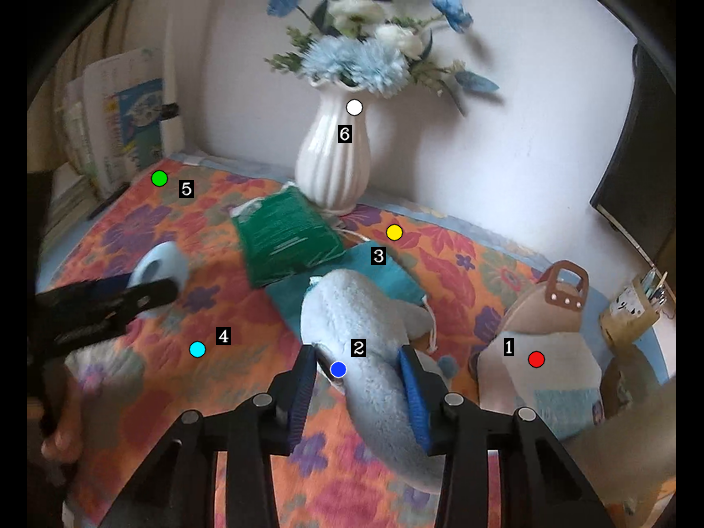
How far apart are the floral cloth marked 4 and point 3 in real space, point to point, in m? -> The distance from the floral cloth marked 4 to point 3 is 0.259 meters.
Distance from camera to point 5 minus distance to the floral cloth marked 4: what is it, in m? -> The extra depth of point 5 over the floral cloth marked 4 is 0.136 meters.
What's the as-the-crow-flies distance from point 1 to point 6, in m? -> The actual distance between point 1 and point 6 is close to 0.296 meters.
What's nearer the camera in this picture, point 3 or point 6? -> Comparing how far point 3 and point 6 are from the camera, the nearer is point 6.
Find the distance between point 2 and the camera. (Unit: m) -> Point 2 appears at a camera distance of 0.107 meters.
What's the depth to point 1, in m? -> In camera coordinates, point 1 has a depth of 0.151 meters.
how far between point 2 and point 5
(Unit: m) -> The 3D distance between point 2 and point 5 comes to 0.454 meters.
